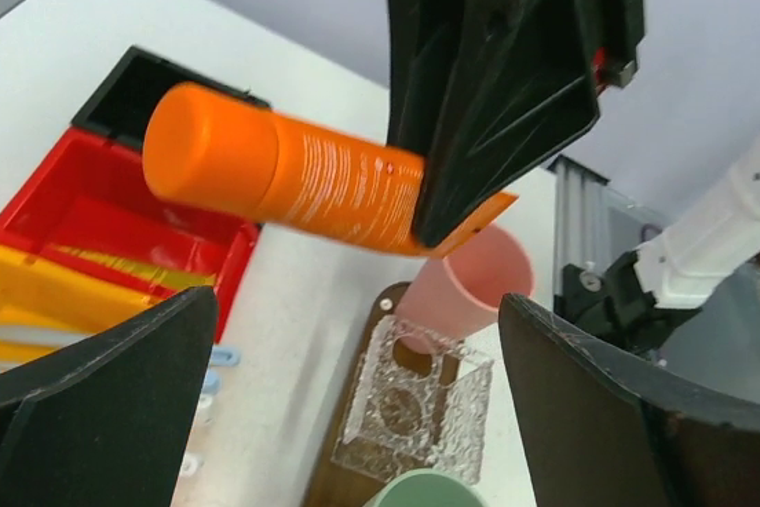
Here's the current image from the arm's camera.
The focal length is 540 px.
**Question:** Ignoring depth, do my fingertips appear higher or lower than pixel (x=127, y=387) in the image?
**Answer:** Higher.

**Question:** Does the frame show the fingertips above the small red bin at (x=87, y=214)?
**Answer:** Nope.

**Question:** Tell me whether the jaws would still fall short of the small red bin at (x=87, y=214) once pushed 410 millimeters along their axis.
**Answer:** Nope.

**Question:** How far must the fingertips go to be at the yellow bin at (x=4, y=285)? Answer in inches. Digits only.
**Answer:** 14.4

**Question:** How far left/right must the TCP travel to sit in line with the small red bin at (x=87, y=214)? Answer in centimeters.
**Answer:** 25.9 left

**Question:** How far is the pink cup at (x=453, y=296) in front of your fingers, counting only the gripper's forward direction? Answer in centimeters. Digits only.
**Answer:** 15.5

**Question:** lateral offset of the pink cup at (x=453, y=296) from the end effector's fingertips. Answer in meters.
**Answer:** 0.066 right

